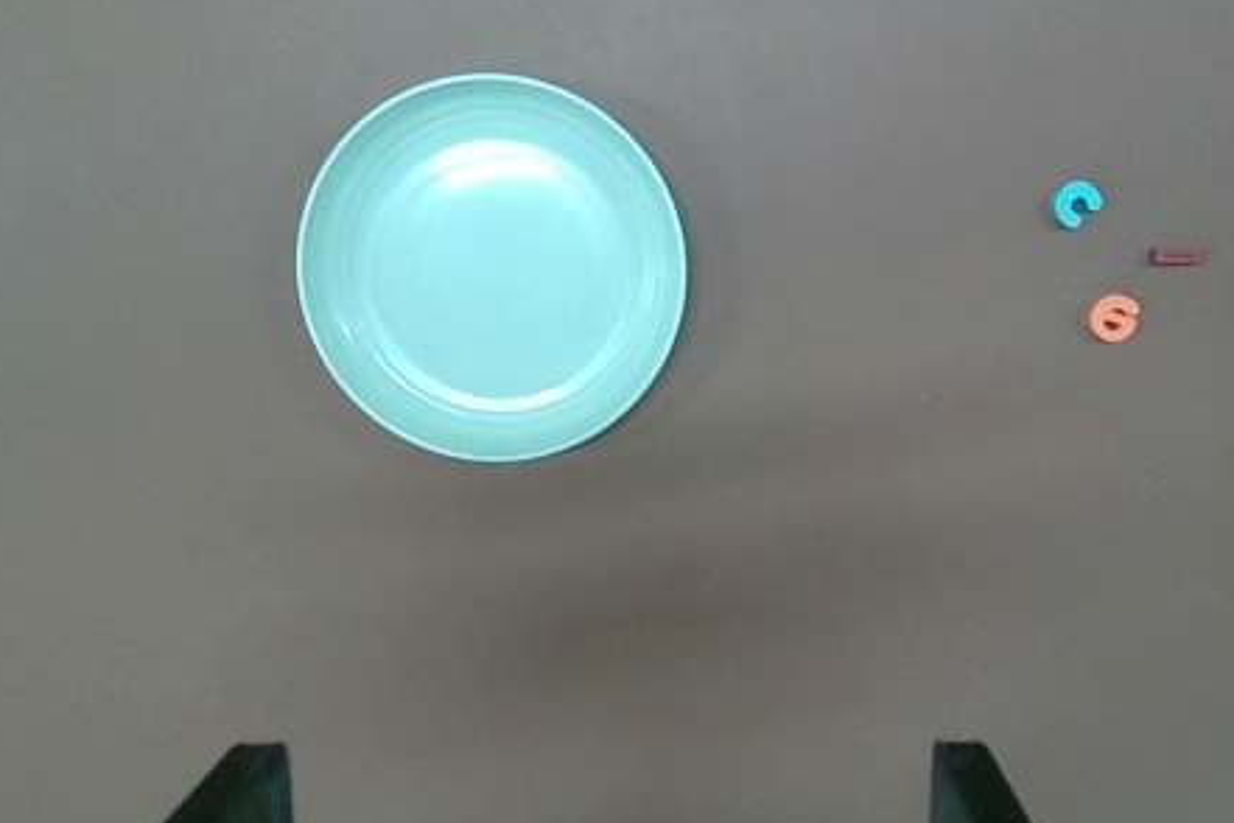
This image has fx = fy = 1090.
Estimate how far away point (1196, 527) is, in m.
0.605
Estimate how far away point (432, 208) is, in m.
0.561
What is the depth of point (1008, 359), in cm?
58.8
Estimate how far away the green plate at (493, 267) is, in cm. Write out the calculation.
Physical span: about 19.9 cm
Edges: (352, 128), (631, 407)
Apparent span = sqrt((631 - 352)^2 + (407 - 128)^2) = 395 px
Depth = focal length * physical span / apparent span = 1090 * 19.9 / 395 = 54.9 cm
